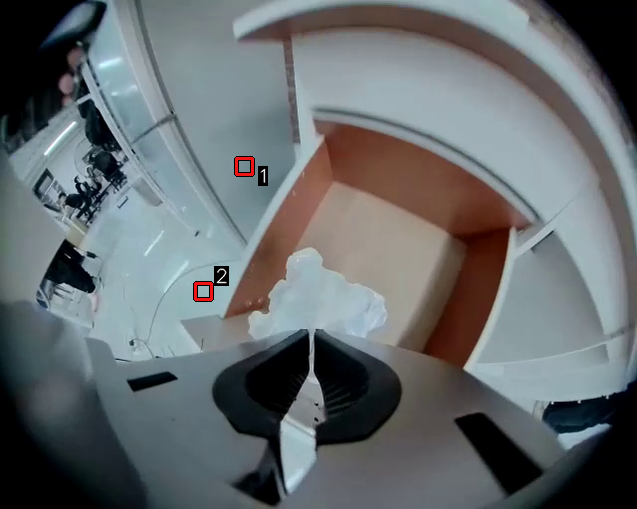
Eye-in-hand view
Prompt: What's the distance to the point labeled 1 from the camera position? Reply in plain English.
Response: The distance between the lens and the point labeled 1 is 42.7 cm.

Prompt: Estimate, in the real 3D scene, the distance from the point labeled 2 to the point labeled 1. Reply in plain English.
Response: A string stretched from the point labeled 2 to the point labeled 1 would measure 45.9 cm.

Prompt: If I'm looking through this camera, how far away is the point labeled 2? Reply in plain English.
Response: From the viewpoint of this photo, the point labeled 2 is 45.4 cm away.

